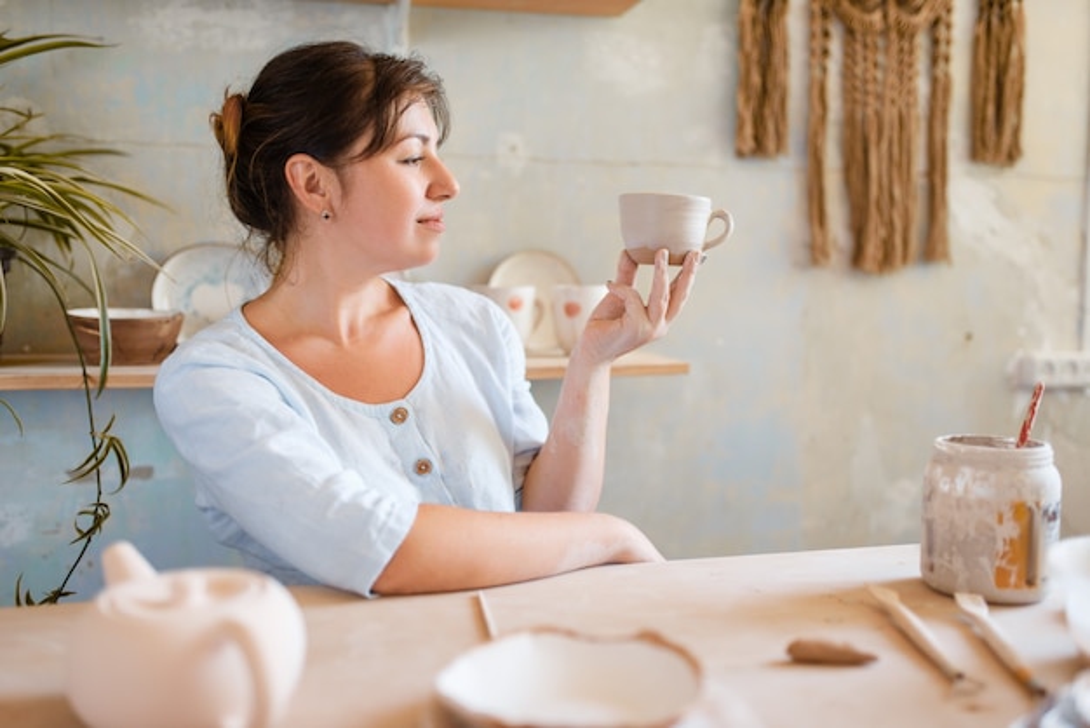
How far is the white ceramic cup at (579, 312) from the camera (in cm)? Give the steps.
Opposite edges: (605, 284), (564, 352)
Actual size ≈ 17.3 cm
Size in pixels = √((605 - 564)² + (352 - 284)²) = 79 px
Focal length ≈ 980 px
Depth = focal length × actual size / size in pixels = 980 × 17.3 / 79 = 214.6 cm
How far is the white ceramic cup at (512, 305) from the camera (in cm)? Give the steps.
Opposite edges: (475, 285), (527, 342)
Actual size ≈ 16.9 cm
Size in pixels = √((527 - 475)² + (342 - 285)²) = 77 px
Depth = focal length × actual size / size in pixels = 980 × 16.9 / 77 = 215.1 cm
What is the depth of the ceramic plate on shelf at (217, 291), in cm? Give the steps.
Opposite edges: (155, 310), (251, 251)
Actual size ≈ 24.5 cm
Size in pixels = √((251 - 155)² + (310 - 251)²) = 113 px
Depth = focal length × actual size / size in pixels = 980 × 24.5 / 113 = 212.5 cm
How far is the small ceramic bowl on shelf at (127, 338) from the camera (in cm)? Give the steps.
Opposite edges: (68, 315), (183, 316)
Actual size ≈ 22.5 cm
Size in pixels = √((183 - 68)² + (316 - 315)²) = 115 px
Depth = focal length × actual size / size in pixels = 980 × 22.5 / 115 = 191.7 cm
